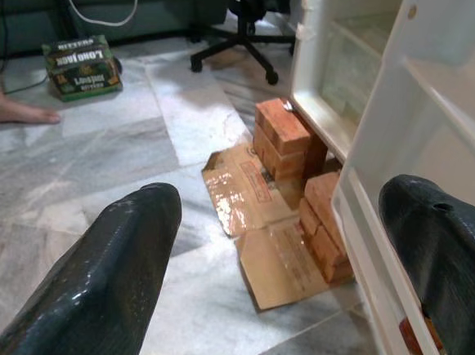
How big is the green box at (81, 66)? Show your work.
Actual size: about 22.5 cm
Edges: (76, 40), (88, 97)
Size in the image = sqrt((88 - 76)^2 + (97 - 40)^2) = 58 px
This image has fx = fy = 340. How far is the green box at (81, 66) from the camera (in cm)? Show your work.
Distance = focal length * actual size / size in the image = 340 * 22.5 / 58 = 131.9 cm
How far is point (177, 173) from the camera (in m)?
1.084
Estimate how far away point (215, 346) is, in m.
0.745
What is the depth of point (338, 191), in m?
0.644
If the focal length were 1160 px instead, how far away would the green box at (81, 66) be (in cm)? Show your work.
Distance = focal length * actual size / size in the image = 1160 * 22.5 / 58 = 450.0 cm
